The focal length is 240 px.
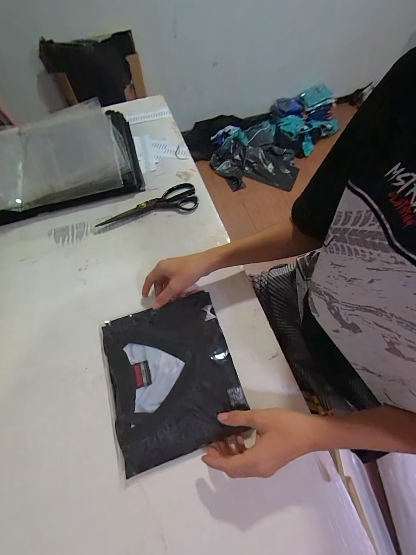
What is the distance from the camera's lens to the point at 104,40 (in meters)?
1.245

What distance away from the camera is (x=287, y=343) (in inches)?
18.73

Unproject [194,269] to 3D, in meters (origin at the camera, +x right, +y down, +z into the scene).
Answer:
(-0.024, -0.015, 0.409)

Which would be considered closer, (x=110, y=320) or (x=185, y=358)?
(x=185, y=358)

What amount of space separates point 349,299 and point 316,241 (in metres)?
0.161

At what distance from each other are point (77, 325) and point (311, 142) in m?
1.951

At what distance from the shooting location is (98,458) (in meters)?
0.373

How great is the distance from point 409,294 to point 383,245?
56mm

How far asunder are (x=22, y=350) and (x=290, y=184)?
1.766 m

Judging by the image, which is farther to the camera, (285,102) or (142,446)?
(285,102)

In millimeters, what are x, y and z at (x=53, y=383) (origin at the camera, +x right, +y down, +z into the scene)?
(-272, 187, 416)

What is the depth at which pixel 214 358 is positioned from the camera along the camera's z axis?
41.0 centimetres

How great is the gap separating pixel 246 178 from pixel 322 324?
1.575 m

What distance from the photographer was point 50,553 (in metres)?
0.319

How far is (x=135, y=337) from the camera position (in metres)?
0.429

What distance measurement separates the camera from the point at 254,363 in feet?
1.357

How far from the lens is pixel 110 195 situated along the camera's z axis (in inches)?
22.72

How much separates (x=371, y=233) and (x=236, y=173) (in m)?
1.635

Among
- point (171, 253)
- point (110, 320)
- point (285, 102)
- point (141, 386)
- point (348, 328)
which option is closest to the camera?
point (348, 328)

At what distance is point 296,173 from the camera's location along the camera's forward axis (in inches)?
66.70

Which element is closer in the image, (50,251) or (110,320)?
(110,320)

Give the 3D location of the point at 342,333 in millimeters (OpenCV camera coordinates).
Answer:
(195, 81, 342)

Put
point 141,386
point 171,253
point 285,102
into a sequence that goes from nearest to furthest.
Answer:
point 141,386 < point 171,253 < point 285,102
